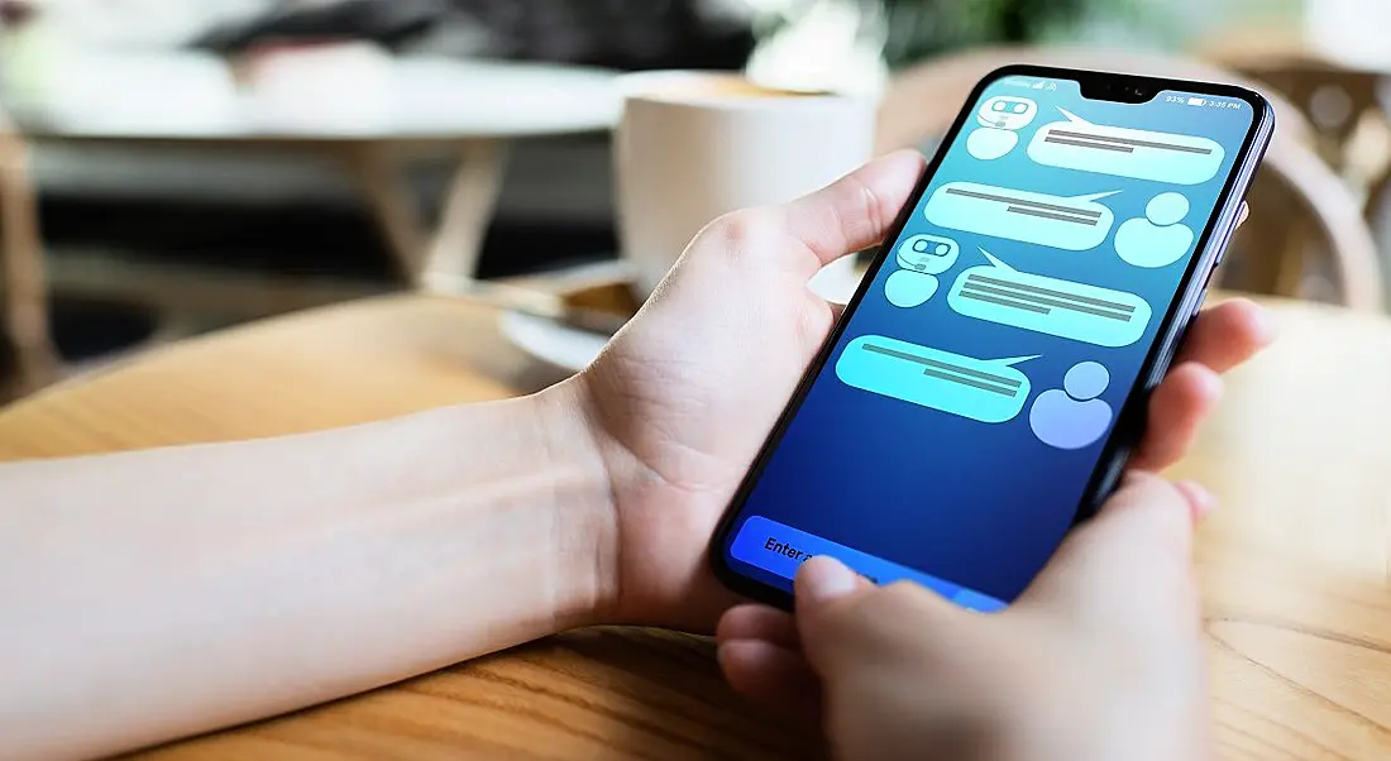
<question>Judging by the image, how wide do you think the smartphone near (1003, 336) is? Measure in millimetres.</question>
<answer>79 millimetres.</answer>
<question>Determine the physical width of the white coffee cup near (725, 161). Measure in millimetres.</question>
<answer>81 millimetres.</answer>
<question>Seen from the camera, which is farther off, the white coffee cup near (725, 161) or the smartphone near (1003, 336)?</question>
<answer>The white coffee cup.</answer>
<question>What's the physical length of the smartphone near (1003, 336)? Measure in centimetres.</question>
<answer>16.3 centimetres.</answer>
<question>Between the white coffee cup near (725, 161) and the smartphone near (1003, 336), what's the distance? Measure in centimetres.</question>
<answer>14.5 centimetres.</answer>
